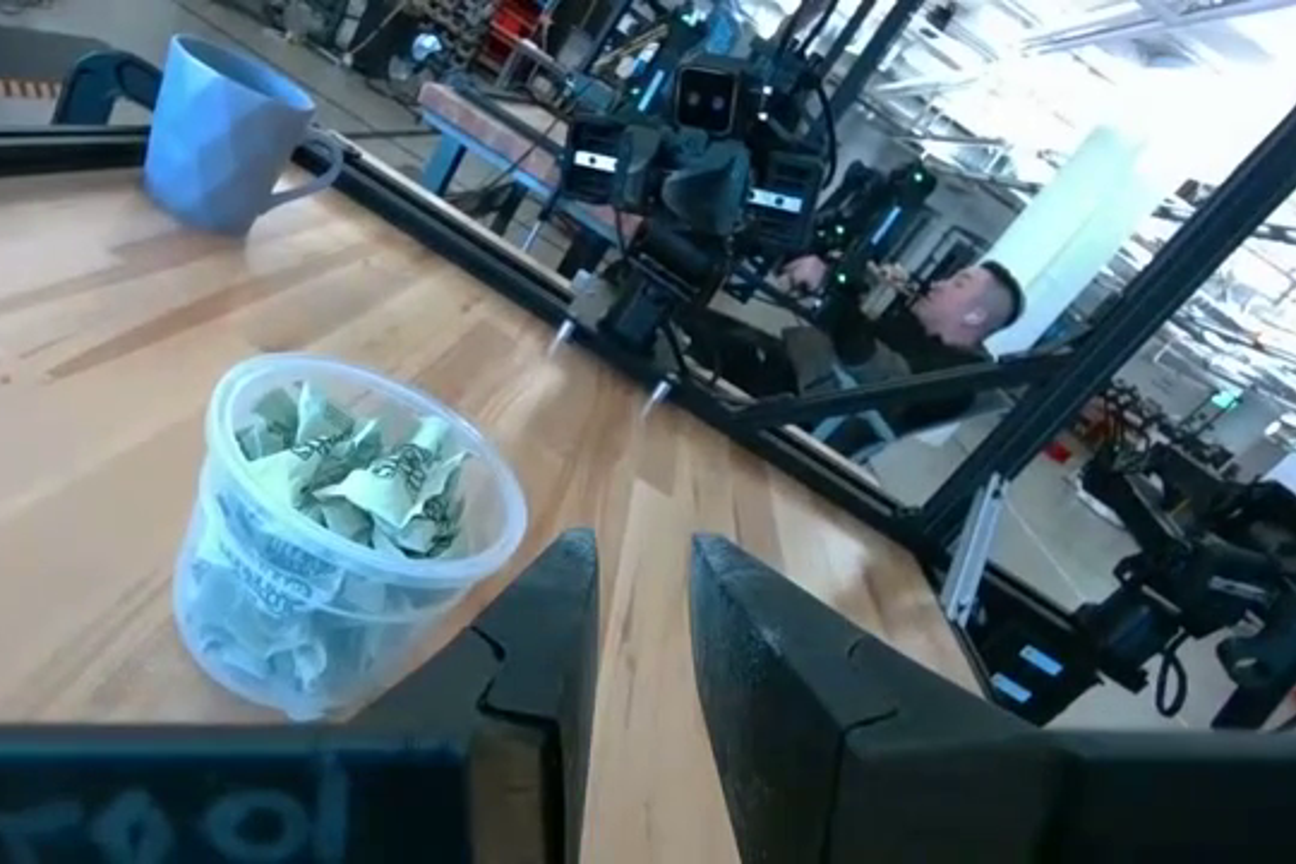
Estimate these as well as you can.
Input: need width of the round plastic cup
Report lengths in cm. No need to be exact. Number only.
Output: 8
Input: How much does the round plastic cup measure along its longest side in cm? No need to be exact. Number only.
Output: 12
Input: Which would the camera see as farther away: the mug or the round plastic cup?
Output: mug
